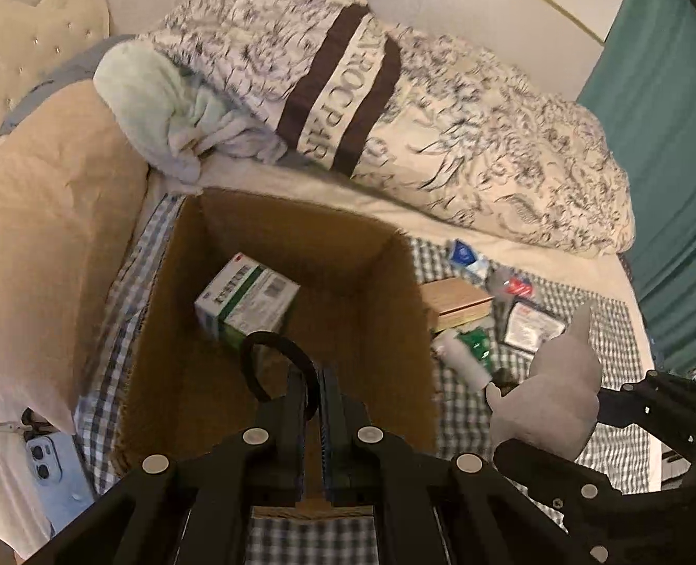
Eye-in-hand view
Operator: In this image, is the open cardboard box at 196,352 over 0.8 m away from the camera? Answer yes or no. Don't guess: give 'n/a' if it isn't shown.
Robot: No.
